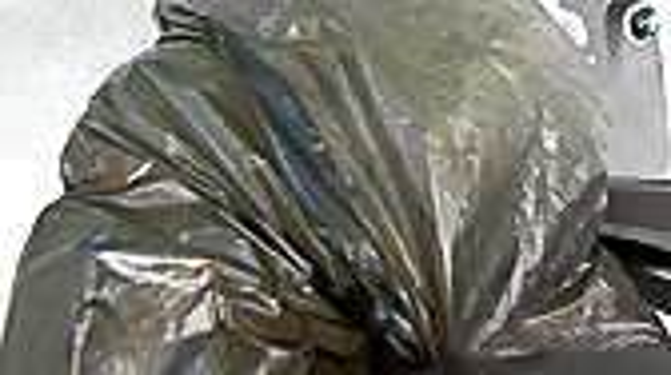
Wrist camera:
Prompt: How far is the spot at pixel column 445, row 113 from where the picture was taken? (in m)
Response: 0.124 meters

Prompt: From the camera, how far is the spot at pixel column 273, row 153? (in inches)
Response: 5.1 inches

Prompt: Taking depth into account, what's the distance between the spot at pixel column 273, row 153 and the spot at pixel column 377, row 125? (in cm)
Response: 3.8 centimeters

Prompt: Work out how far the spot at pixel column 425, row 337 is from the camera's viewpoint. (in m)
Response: 0.111 meters

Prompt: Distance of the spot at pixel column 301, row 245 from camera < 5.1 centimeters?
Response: No

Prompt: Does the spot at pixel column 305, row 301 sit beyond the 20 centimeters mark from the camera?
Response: No

